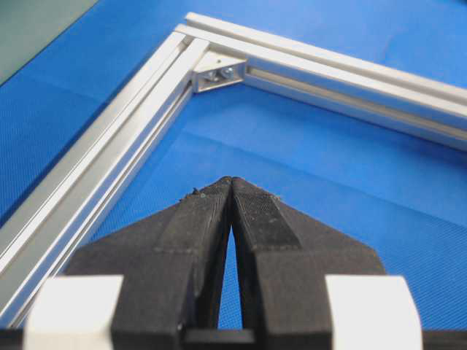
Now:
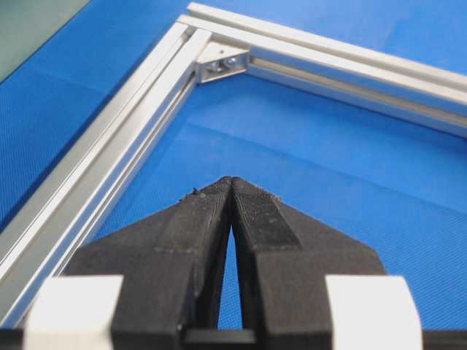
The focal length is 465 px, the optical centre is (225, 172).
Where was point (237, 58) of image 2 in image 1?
[234, 68]
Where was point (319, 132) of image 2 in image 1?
[316, 143]
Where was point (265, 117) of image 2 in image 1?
[261, 127]
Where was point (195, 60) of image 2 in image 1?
[192, 69]
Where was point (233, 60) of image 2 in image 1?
[230, 69]
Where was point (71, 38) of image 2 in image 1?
[70, 45]
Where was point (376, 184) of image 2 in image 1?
[371, 195]
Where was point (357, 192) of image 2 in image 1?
[352, 204]
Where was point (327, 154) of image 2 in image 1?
[323, 165]
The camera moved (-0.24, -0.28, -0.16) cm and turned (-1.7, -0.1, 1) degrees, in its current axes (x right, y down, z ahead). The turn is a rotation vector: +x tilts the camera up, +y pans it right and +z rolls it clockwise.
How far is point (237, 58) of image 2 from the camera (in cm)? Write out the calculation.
In image 1: (234, 68)
Lens distortion: small
Corrected for the turn = (234, 68) rotated by (1.7, 0.1, -1) degrees = (233, 53)
Shift in y = 53 - 58 = -5 px, too small to triangulate
Estimated depth ≈ 32.8 cm
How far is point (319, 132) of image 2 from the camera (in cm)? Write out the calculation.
In image 1: (316, 143)
Lens distortion: small
Corrected for the turn = (316, 143) rotated by (1.7, 0.1, -1) degrees = (316, 128)
Shift in y = 128 - 132 = -4 px, too small to triangulate
Estimated depth ≈ 30.8 cm
